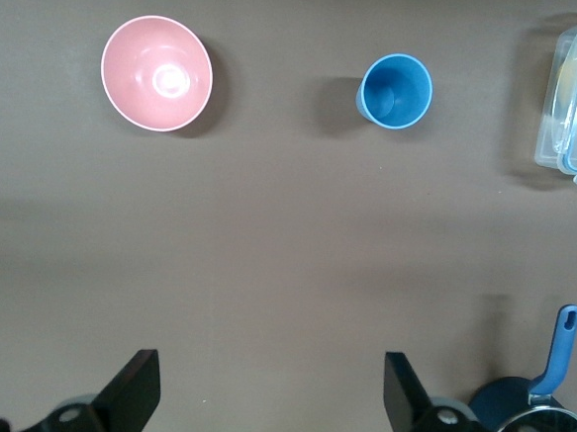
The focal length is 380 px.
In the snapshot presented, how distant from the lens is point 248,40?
52.3 centimetres

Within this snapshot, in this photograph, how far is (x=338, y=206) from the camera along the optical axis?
1.869 ft

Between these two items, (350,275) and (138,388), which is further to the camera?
(350,275)

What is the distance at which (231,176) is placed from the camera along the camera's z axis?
559 millimetres

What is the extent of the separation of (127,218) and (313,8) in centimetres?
39.7

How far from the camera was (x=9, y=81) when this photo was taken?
530mm

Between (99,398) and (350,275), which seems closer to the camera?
(99,398)

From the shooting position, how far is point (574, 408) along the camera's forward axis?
648 mm

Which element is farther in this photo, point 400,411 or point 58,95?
point 58,95

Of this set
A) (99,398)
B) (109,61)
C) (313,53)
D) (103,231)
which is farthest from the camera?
(103,231)

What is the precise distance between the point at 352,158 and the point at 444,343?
343 millimetres

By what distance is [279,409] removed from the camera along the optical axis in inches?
25.18

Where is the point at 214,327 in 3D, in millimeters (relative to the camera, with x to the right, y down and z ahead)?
(-117, 177, 607)

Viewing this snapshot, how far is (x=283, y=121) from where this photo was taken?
0.544m

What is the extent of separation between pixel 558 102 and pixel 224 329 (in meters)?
0.575

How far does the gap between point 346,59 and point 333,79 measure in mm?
32

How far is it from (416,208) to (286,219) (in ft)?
0.644

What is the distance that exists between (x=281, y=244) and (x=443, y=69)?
1.125 feet

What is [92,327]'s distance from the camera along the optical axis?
1.981 ft

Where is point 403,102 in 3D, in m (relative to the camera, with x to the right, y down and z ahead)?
(0.156, -0.154, 0.514)

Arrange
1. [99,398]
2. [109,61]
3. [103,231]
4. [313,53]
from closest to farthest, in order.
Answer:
[99,398], [109,61], [313,53], [103,231]

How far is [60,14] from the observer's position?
0.515 meters

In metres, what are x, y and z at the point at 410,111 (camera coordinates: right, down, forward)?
(0.155, -0.134, 0.484)
